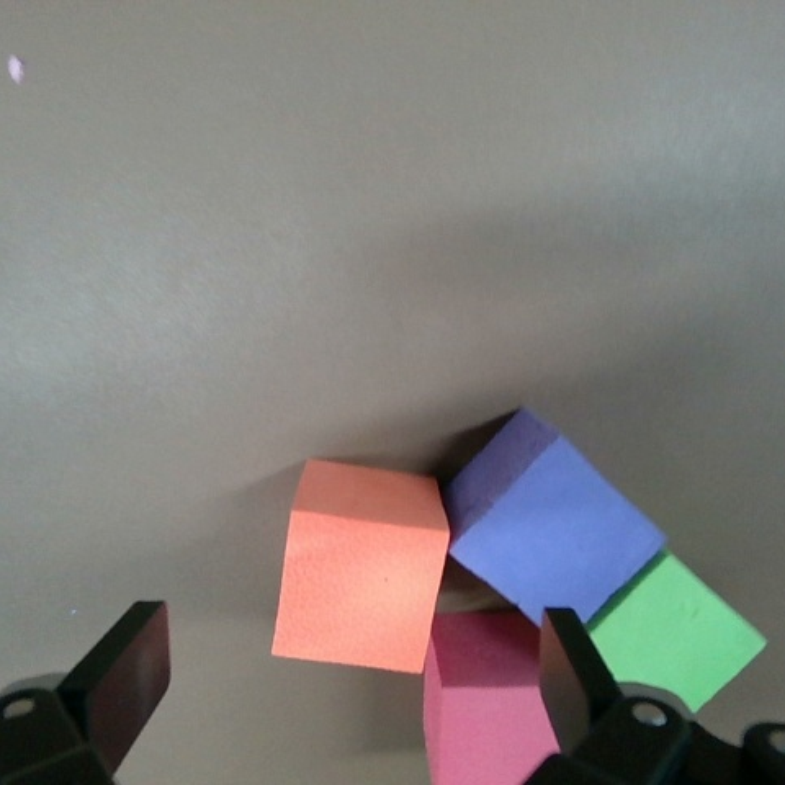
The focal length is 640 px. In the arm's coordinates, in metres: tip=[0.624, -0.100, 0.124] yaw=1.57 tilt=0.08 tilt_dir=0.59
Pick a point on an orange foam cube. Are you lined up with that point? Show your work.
Orange foam cube: at (360, 565)
Spot straight below the gripper: (359, 540)
Gap right in the picture ≈ 0.000 m
Gap up in the picture ≈ -0.010 m
Picture right, in the arm's axes = (cos(yaw), sin(yaw)) = (cos(1.57), sin(1.57)) = (0.001, 1.000)
Picture up, in the arm's axes = (-sin(yaw), cos(yaw)) = (-1.000, 0.001)
Move = gap right * picture right + gap up * picture up = 0.000 * (0.001, 1.000) + (-0.010) * (-1.000, 0.001) = (0.010, 0.000) m
Target = tip + move = (0.624, -0.100) + (0.010, 0.000) = (0.634, -0.100) m
Distance to move = sqrt(0.010^2 + 0.000^2) = 0.010 m
Lined up (within 0.02 m)? 0.010 < 0.02, so yes
